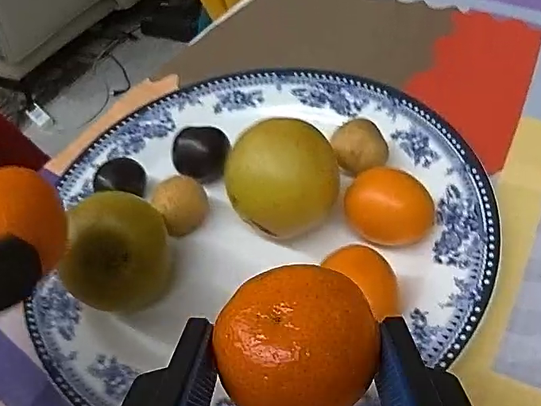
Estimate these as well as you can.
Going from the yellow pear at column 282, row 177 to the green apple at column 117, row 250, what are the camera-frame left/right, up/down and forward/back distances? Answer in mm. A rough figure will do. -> Left 61 millimetres / down 27 millimetres / back 13 millimetres
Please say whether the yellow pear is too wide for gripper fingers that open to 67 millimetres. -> No
